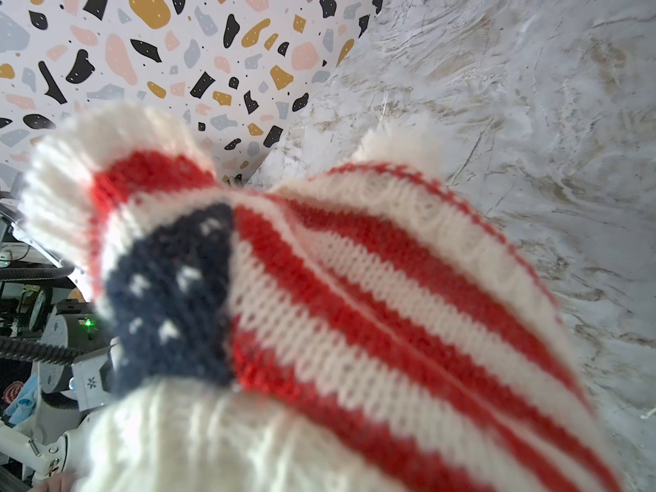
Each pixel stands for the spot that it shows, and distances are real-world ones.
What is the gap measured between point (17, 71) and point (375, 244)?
2.194ft

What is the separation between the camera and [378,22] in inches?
20.83

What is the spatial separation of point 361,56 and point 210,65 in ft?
0.968

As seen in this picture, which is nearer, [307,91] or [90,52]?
[90,52]

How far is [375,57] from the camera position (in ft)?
1.686

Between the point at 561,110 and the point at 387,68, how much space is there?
265mm

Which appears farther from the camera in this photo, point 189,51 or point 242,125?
point 242,125

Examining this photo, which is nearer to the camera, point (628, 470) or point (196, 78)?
point (628, 470)

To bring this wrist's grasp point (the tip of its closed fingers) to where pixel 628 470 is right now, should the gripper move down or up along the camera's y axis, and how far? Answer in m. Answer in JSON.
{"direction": "down", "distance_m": 0.121}

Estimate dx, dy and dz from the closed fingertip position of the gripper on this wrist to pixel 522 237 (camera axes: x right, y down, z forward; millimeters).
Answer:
(223, -58, 236)

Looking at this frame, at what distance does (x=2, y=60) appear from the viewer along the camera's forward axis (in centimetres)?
38.2

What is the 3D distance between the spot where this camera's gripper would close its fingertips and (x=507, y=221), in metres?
0.336

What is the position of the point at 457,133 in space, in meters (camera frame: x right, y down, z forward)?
(0.173, -0.144, 0.397)

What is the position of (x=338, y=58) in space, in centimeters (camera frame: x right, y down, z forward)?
(2.0, -39.5, 62.4)

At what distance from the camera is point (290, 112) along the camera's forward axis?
0.659 metres

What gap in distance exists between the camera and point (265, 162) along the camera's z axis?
63.3cm

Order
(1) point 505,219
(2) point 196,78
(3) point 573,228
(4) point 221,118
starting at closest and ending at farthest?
(3) point 573,228
(1) point 505,219
(2) point 196,78
(4) point 221,118

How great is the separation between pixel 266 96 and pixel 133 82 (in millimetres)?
261

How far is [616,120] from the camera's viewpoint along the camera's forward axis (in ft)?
1.022

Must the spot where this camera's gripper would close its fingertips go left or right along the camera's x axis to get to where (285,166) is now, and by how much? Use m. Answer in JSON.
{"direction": "left", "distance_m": 0.082}

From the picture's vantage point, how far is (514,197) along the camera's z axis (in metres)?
0.344

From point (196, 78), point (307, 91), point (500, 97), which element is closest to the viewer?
point (500, 97)

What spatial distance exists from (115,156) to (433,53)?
519 mm

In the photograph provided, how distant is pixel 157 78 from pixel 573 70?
0.631m

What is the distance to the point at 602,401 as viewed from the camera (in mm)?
272

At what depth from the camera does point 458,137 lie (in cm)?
39.5

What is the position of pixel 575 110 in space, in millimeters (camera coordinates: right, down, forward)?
(267, -138, 332)
